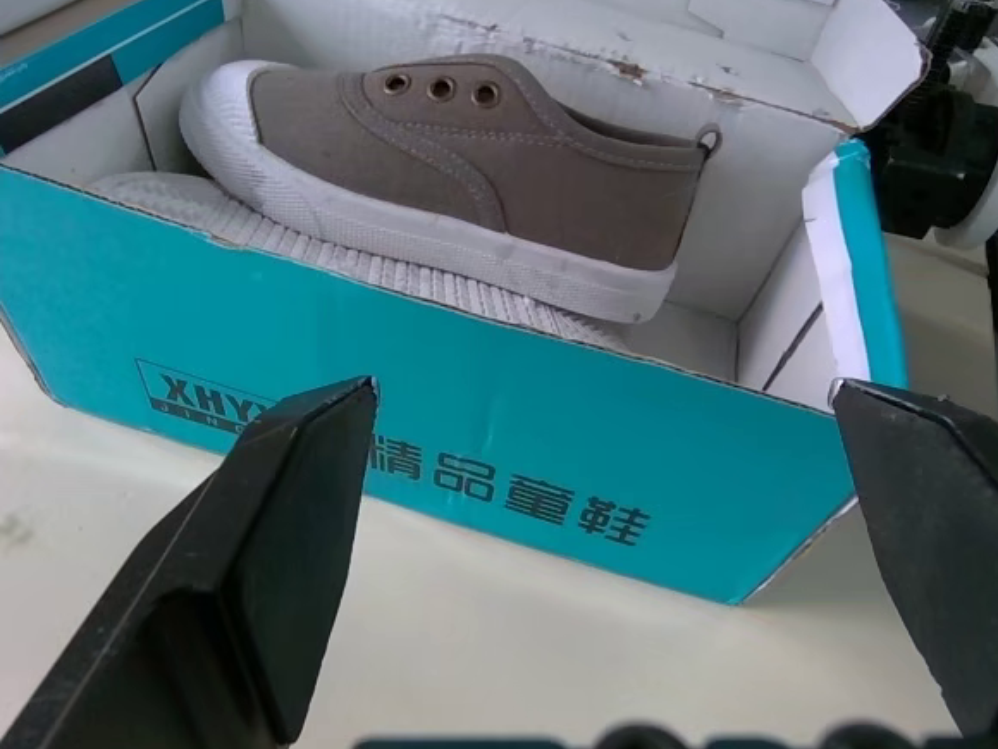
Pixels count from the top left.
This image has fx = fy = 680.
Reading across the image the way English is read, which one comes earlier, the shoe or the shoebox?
The shoe
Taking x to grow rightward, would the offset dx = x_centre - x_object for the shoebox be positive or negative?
Negative
